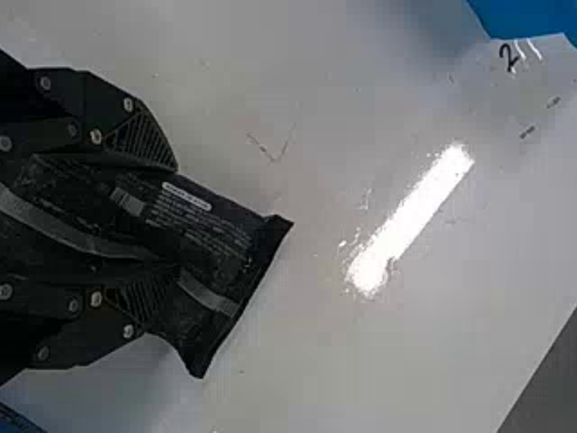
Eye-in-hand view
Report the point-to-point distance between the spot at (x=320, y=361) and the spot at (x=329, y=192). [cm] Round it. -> ~10 centimeters
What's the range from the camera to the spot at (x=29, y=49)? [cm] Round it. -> ~17 centimeters
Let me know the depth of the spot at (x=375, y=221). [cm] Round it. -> ~23 centimeters
